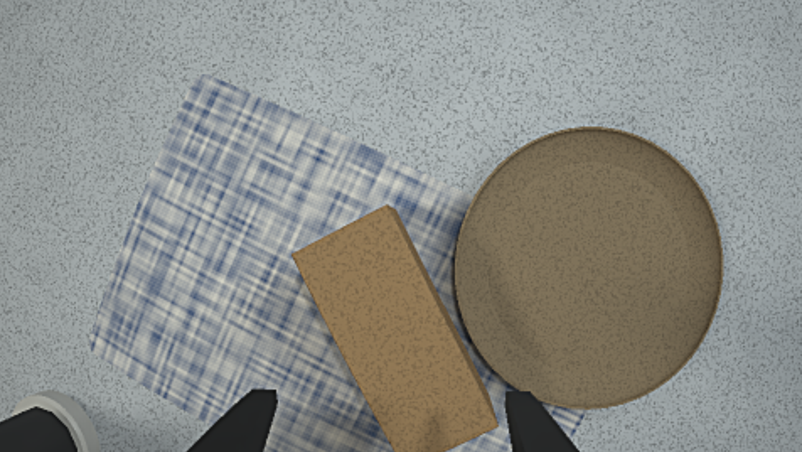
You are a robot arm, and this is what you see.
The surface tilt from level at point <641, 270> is 0 degrees.
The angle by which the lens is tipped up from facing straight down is 4 degrees.
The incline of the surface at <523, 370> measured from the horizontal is 24 degrees.
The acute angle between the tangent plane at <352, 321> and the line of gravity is 90 degrees.
